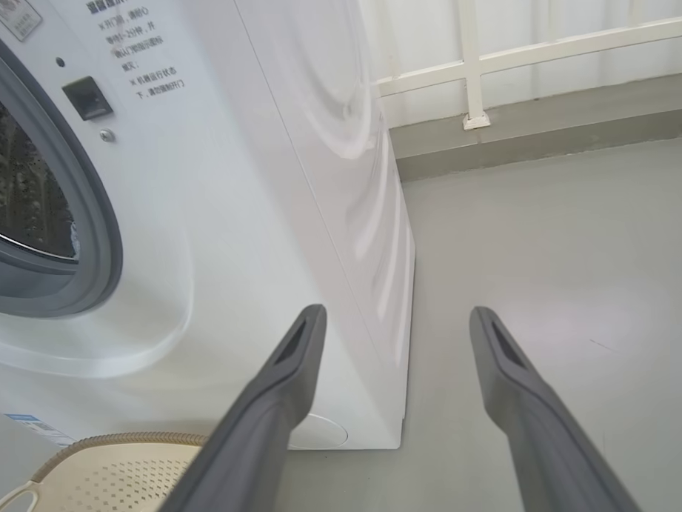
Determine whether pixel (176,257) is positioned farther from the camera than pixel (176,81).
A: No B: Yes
B
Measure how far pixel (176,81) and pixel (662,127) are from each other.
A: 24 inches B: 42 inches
B
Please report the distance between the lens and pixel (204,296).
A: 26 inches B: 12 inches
B
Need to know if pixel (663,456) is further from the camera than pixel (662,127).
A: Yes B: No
B
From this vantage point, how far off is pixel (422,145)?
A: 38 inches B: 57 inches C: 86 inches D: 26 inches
A
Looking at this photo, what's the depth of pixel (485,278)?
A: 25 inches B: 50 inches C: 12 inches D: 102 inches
A
